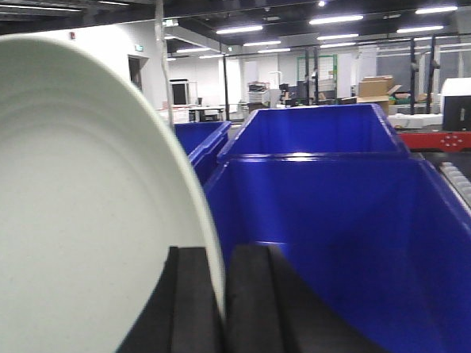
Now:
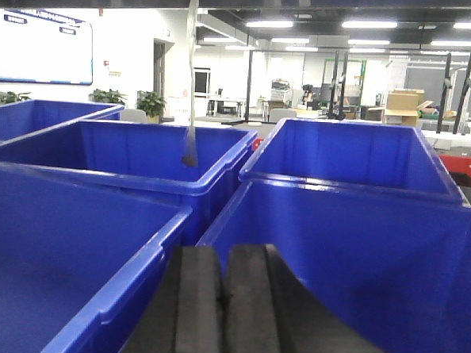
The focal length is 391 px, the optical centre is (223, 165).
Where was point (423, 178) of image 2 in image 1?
[382, 144]
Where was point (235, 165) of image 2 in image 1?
[213, 150]
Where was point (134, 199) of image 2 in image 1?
hidden
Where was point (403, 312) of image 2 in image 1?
[371, 257]
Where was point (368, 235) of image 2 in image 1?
[334, 195]
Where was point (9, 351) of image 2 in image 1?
hidden
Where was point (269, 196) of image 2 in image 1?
[246, 172]
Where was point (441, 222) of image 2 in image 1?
[393, 174]
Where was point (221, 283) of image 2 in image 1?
on the gripper
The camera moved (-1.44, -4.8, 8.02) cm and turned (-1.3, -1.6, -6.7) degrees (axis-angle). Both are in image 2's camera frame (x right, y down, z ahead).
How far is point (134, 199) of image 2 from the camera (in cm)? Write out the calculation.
In image 1: hidden, so can't triangulate
Estimated depth ≈ 53.9 cm
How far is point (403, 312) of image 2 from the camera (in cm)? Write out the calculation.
In image 1: (371, 257)
Lens distortion: small
With the camera's turn undone = (371, 257) rotated by (1.3, 1.6, 6.7) degrees = (371, 266)
Shift in y = 266 − 312 = -46 px
Pixels from centre = 266 − 165 = 101 px
Depth = (focal length × move down − pixels from centre × move ahead) / shift = (391 × (-4.8) − 101 × 8.02) / (-46) = (-1876.8 − 810.02) / (-46) = -2686.82 / (-46) = 58.4 cm
